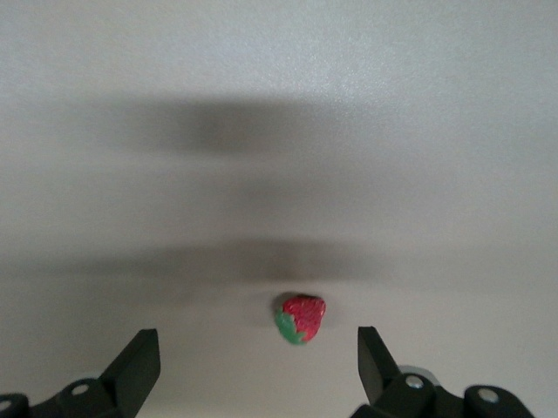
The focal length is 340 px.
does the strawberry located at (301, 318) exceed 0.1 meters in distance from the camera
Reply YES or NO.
YES.
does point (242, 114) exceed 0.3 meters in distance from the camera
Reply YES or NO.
NO.
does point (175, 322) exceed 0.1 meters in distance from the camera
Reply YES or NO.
YES.
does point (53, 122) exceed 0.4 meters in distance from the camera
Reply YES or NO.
NO.
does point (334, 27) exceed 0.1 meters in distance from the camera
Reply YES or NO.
YES.
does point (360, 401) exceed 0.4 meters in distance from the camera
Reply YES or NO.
NO.
